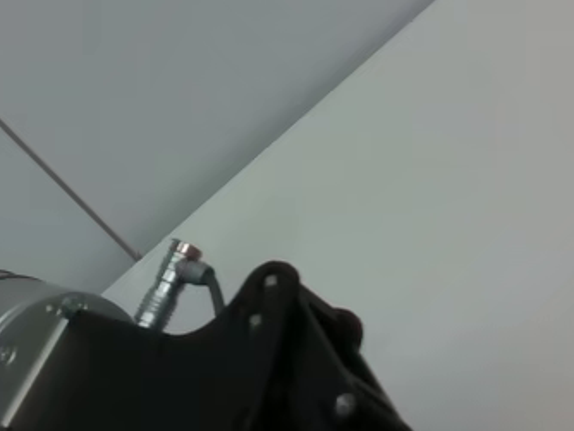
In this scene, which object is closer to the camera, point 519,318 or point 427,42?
point 519,318

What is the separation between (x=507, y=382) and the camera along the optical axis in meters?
0.492

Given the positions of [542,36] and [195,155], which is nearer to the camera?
[542,36]

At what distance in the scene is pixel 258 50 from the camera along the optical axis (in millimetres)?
755

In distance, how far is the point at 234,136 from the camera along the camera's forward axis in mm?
777

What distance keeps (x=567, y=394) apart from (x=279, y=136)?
372mm

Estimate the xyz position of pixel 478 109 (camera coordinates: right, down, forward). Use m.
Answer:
(0.116, -0.065, 0.644)

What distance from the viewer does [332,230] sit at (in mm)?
650

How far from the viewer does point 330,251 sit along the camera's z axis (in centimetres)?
63.6

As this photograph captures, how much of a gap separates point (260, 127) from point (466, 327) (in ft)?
0.988

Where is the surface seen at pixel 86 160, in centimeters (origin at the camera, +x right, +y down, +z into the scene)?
(-14.4, -4.0, 74.1)

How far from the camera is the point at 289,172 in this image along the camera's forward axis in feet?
2.367

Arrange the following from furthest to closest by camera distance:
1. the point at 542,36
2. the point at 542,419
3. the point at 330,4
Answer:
the point at 330,4 > the point at 542,36 > the point at 542,419

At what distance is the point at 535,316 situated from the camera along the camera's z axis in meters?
0.508

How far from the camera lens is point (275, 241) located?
67.7cm

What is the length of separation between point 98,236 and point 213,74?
0.488ft

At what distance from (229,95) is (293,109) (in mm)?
53

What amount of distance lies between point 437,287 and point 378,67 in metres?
0.236

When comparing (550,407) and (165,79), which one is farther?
(165,79)

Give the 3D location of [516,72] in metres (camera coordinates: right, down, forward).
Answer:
(0.139, -0.087, 0.648)

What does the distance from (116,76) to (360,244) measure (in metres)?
0.223

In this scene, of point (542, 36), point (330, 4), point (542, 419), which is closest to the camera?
point (542, 419)

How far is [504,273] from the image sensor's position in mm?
539
